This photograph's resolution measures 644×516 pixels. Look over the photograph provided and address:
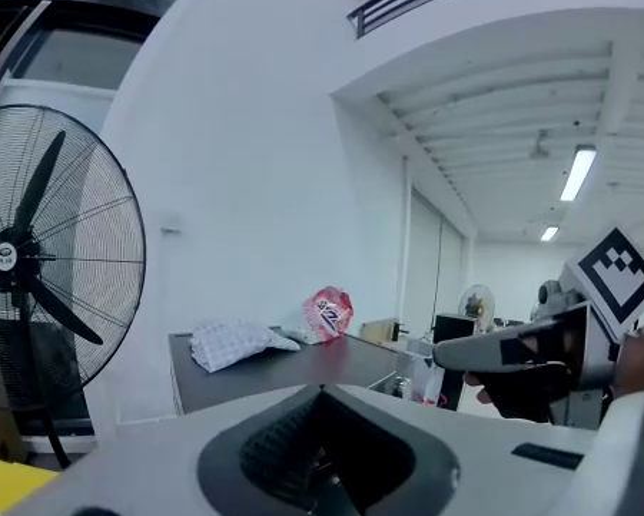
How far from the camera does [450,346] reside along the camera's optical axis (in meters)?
0.159

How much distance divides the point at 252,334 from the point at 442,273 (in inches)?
150.57

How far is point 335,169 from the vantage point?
1448 mm

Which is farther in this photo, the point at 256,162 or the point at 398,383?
the point at 256,162

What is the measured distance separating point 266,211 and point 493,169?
291.5 centimetres

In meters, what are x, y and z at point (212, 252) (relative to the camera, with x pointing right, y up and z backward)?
(-0.490, 0.029, -0.910)

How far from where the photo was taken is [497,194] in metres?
2.861

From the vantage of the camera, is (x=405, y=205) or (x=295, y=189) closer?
(x=295, y=189)

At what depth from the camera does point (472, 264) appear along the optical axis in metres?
4.613

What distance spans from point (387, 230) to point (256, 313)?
137.5 cm

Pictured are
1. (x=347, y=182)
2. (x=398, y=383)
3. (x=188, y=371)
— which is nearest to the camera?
(x=188, y=371)

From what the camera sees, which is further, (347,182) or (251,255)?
(347,182)

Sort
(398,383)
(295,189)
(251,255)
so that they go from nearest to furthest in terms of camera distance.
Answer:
(398,383) < (251,255) < (295,189)

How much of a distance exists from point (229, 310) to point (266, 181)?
2.235ft

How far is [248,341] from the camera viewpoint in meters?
0.475

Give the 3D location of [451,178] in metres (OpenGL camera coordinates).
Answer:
(1.885, 1.195, -2.845)

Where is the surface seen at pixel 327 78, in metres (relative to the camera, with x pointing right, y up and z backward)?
(0.040, 1.369, -1.410)

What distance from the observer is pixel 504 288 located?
406.1 centimetres

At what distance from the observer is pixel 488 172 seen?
2401 mm

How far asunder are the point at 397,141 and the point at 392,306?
5.417 ft

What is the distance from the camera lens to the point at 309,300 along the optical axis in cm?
73.9

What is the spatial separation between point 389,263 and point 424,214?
1423 mm

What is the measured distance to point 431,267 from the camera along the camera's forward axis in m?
3.128
